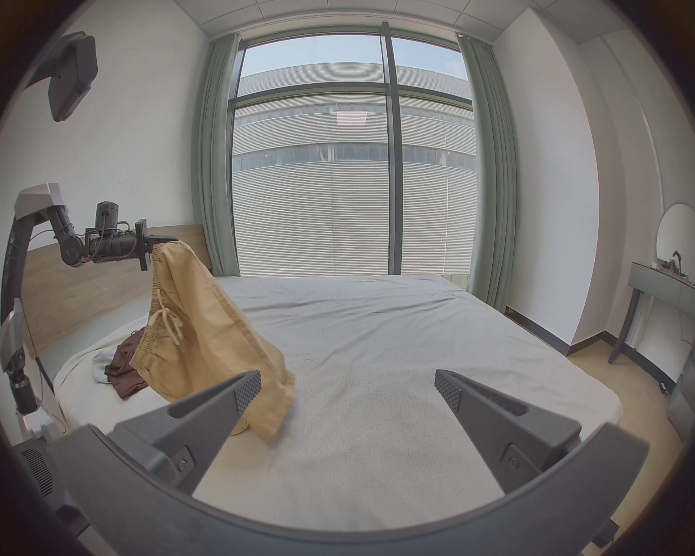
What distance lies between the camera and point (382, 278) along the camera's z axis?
1.384 meters

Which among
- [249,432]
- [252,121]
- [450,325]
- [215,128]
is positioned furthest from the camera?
[252,121]

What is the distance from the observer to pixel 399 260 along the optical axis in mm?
1480

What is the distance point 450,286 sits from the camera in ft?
3.892

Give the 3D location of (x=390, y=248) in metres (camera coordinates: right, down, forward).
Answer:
(0.365, -0.247, 1.546)

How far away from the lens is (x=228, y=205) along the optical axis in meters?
1.321

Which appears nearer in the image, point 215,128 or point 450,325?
point 450,325

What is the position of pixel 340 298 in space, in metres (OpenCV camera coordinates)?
(-0.037, 0.111, 1.015)

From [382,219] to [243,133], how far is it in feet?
4.879

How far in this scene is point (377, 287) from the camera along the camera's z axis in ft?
3.839

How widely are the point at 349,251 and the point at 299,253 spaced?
0.428 meters

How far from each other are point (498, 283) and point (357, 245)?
4.351 ft

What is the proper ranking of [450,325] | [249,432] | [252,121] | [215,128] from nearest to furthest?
[249,432] → [450,325] → [215,128] → [252,121]

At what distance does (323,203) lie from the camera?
4.873ft

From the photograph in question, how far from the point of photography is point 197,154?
3.724 ft

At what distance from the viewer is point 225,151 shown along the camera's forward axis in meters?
1.197

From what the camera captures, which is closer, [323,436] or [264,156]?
[323,436]

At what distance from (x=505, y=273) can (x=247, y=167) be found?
2435 mm

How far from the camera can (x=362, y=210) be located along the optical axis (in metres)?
1.511

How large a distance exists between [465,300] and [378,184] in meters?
1.116

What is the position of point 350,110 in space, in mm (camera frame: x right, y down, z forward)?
(25, -1439, 1280)

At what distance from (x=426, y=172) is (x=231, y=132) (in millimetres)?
1753
